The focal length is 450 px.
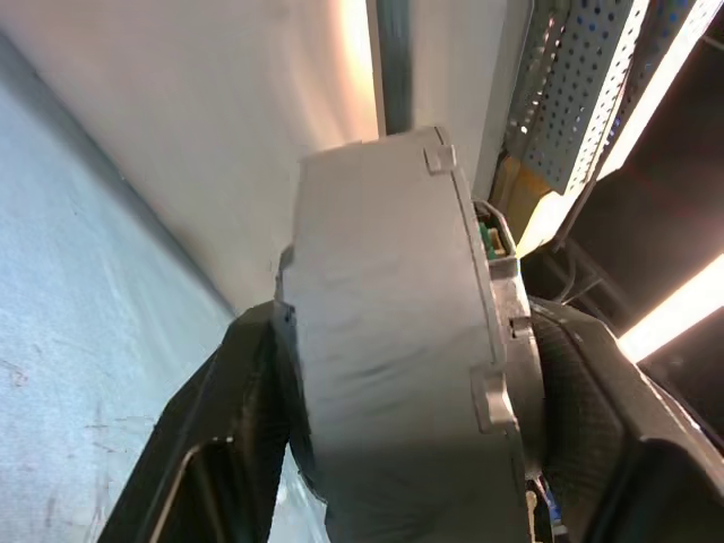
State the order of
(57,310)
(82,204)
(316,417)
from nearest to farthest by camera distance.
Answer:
1. (316,417)
2. (57,310)
3. (82,204)

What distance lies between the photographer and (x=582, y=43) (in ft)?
2.17

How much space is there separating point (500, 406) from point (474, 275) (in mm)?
20

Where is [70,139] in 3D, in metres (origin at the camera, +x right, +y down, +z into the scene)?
(-0.302, -0.142, 0.457)

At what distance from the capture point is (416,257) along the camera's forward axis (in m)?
0.07

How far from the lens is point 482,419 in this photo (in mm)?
64

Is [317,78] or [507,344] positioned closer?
[507,344]

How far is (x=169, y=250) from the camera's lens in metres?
0.62

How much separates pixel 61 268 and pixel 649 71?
2.636 feet

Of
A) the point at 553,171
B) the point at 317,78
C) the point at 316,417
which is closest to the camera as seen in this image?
the point at 316,417

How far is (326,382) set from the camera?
66 millimetres

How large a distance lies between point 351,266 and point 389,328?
0.48 inches

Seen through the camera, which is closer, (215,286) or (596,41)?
(596,41)

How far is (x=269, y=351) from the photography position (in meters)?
0.08

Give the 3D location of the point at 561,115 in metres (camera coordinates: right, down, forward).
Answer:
(0.337, -0.270, 0.743)

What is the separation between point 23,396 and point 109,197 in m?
0.35

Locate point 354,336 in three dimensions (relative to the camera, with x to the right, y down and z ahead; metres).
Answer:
(-0.001, 0.009, 0.068)

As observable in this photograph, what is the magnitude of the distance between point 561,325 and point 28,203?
0.34m

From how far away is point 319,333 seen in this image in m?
0.07

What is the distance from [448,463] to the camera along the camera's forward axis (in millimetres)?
65

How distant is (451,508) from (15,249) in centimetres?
27.4

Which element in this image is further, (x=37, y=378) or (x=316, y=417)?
(x=37, y=378)

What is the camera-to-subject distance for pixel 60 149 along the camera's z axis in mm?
408
